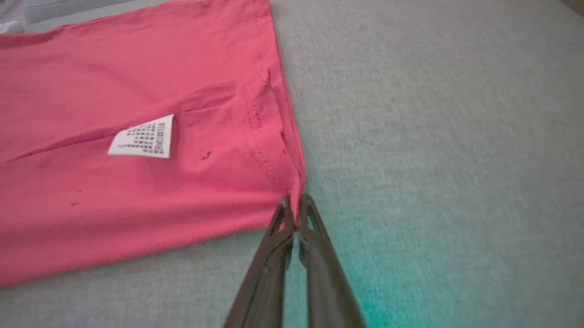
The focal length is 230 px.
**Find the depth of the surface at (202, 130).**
It's about 14.0 cm away.

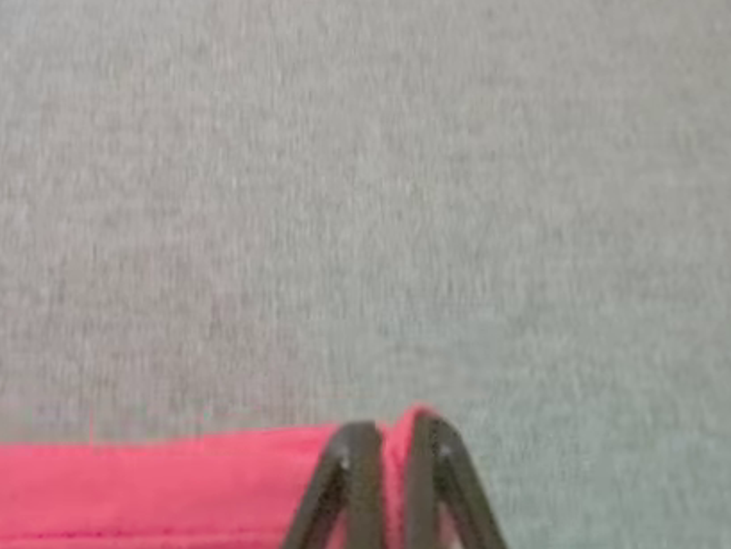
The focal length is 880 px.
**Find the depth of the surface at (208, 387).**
It's about 19.3 cm away.

